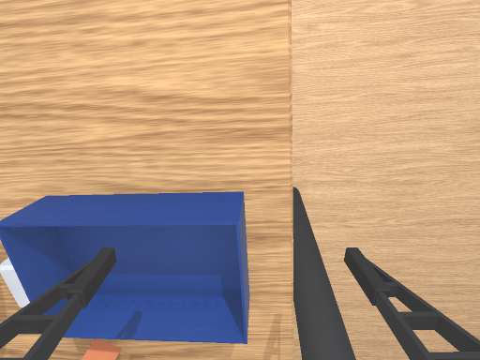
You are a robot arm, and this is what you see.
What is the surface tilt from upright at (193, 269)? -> roughly 90°
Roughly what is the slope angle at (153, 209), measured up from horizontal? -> roughly 90°
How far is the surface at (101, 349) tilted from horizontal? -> roughly 90°
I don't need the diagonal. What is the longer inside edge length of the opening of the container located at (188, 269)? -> roughly 13.6 centimeters
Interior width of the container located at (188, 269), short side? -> roughly 8.7 centimeters
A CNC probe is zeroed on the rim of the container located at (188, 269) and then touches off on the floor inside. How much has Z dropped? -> roughly 3.7 centimeters
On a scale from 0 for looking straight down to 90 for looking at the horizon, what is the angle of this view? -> roughly 22°
